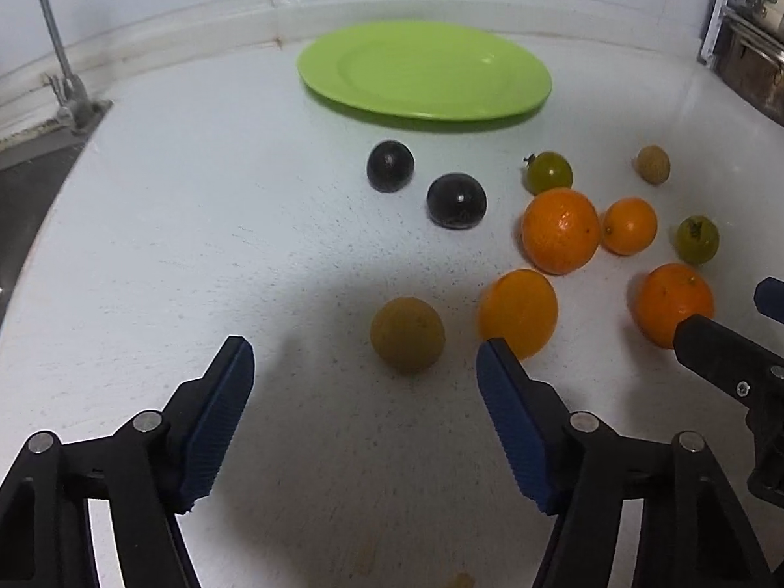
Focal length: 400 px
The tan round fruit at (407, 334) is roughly 0.028 metres across.
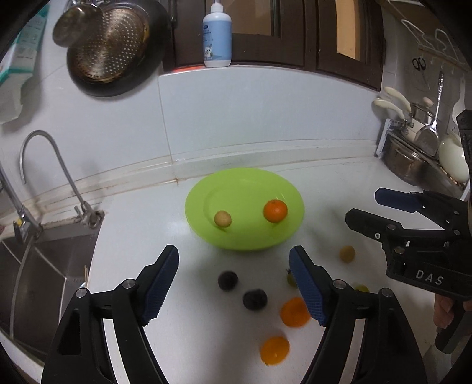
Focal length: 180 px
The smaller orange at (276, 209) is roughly 0.040 metres across.
